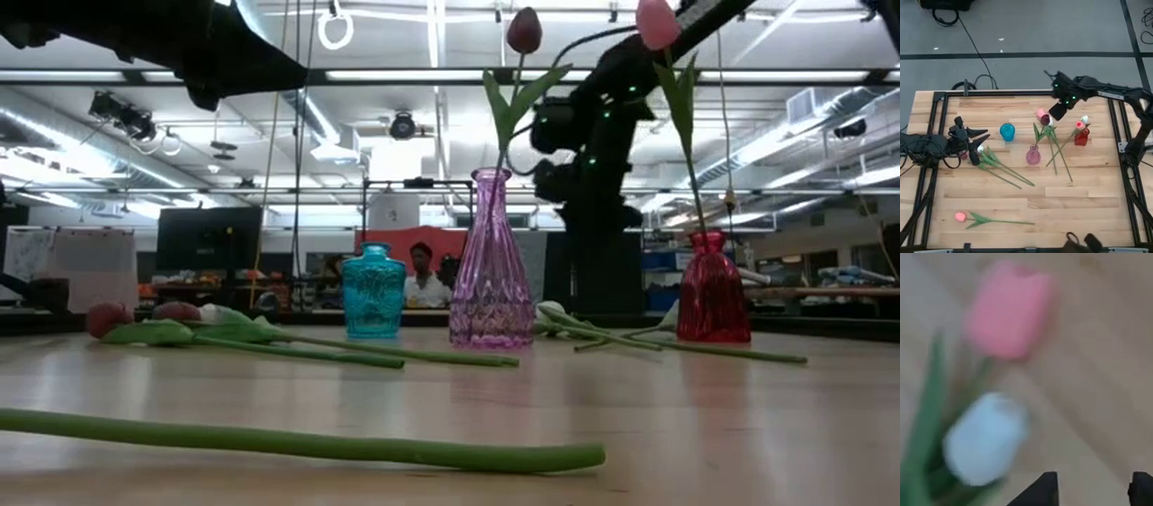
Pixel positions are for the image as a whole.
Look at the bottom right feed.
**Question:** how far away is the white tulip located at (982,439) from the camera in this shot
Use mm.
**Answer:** 166 mm

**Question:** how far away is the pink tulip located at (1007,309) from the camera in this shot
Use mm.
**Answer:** 166 mm

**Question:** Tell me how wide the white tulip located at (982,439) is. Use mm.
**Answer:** 36 mm

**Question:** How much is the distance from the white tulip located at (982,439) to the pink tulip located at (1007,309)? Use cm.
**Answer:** 6.4 cm

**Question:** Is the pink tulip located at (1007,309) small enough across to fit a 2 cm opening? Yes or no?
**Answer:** No

